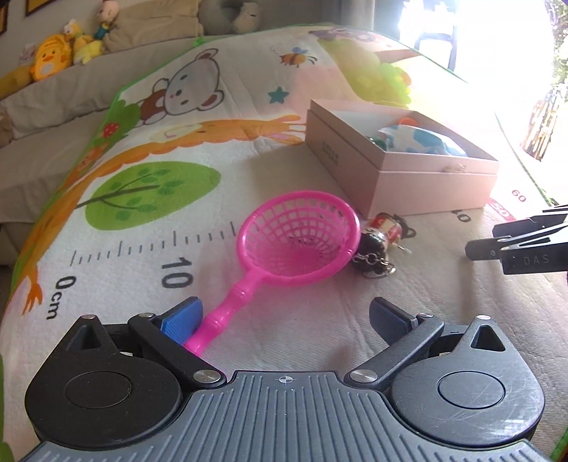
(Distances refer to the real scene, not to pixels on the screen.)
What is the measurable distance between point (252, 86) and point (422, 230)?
19.51 inches

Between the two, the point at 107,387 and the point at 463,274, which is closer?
the point at 107,387

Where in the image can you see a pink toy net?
(299, 238)

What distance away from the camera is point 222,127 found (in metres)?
0.439

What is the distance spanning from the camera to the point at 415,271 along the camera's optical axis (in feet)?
0.632

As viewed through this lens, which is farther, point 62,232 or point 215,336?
point 62,232

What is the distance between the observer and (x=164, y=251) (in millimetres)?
194

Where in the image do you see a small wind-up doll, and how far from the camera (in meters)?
(381, 236), 0.178 meters

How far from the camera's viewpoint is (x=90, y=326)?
7.6 centimetres

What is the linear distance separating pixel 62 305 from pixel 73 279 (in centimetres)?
2.7

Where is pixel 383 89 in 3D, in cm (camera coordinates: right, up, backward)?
(21.6, 31.3, -48.6)

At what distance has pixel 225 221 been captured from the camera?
228 mm

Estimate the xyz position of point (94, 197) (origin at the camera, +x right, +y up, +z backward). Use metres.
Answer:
(-0.224, 0.044, -0.253)

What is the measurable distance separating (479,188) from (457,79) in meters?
0.445

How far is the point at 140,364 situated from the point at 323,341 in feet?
0.361

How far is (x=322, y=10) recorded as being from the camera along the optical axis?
836mm

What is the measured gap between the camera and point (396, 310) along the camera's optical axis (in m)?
0.107

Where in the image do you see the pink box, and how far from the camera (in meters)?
(397, 177), 0.214 meters

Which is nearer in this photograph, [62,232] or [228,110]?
[62,232]

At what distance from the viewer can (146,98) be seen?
59.7cm
